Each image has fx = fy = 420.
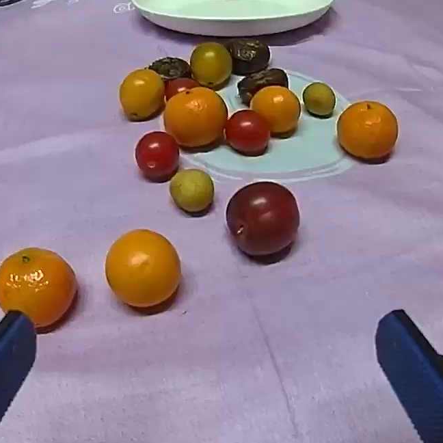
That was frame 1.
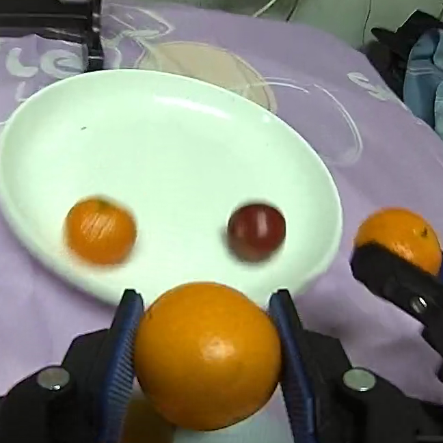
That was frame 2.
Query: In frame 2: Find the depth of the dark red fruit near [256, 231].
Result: approximately 25.4 cm
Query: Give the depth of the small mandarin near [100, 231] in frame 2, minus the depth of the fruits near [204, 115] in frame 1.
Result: -5.1 cm
